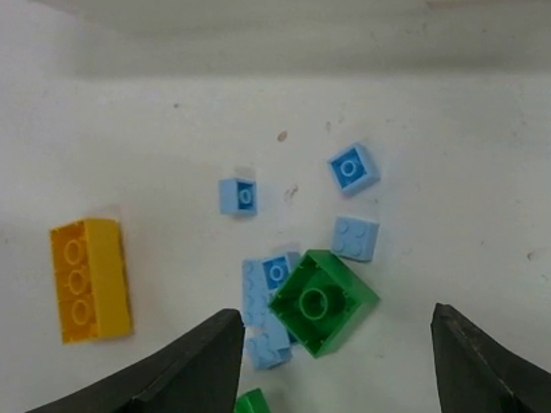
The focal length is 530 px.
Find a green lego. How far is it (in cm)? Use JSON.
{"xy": [323, 301], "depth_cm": 22.4}
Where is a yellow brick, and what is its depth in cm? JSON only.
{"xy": [91, 287], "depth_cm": 27.7}
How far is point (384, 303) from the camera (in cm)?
22.3
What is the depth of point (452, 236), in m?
0.211
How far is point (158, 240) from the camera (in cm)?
28.0
